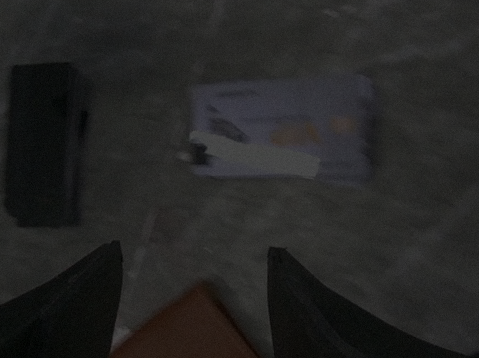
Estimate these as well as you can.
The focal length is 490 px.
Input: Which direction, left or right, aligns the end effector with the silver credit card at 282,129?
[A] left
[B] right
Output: B
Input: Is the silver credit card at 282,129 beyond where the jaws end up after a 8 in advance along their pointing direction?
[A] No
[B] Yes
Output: A
